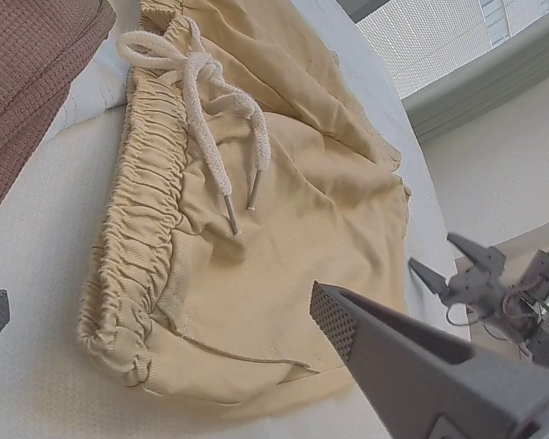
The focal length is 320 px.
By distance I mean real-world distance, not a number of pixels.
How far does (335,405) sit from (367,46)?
1.314 m

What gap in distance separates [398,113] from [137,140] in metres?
1.122

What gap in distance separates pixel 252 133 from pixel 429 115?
79.71 inches

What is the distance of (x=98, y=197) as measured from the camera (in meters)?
0.128

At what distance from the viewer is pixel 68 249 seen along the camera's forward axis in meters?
0.112

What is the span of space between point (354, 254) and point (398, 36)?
1630 millimetres

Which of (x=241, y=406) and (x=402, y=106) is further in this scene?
(x=402, y=106)

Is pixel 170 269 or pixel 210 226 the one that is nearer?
pixel 170 269

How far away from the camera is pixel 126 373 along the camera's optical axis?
0.354ft

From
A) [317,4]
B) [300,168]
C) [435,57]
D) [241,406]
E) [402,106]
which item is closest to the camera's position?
[241,406]

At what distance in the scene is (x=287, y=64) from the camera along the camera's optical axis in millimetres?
232

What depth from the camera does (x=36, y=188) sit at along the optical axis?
10.4cm

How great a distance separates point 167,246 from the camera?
0.417 ft

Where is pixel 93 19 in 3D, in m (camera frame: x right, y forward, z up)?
(-0.076, 0.109, 0.088)

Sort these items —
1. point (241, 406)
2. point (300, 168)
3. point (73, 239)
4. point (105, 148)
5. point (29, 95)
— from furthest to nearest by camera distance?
point (300, 168) → point (241, 406) → point (105, 148) → point (73, 239) → point (29, 95)

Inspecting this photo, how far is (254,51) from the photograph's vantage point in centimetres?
20.5

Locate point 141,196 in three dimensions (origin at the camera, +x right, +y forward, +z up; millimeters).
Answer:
(-52, 123, 8)

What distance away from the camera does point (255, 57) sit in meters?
0.208

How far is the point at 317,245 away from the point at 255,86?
0.456ft

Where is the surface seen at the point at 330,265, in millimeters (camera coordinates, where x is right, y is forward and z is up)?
(48, 293, -40)

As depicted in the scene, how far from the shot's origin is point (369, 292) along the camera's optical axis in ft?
1.124

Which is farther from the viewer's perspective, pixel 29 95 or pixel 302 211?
pixel 302 211

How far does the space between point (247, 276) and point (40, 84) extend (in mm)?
154
